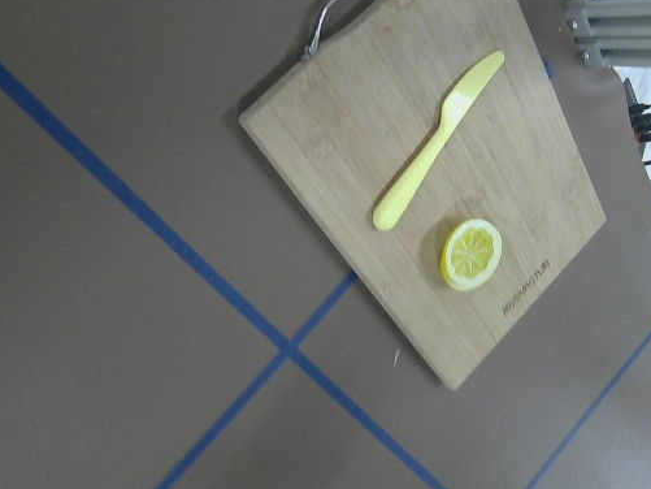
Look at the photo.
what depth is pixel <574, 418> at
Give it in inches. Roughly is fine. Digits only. 28
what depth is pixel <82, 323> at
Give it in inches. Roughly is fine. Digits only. 16
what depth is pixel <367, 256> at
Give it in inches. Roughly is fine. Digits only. 19
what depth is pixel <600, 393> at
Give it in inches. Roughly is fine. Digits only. 28
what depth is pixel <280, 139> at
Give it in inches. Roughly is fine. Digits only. 17
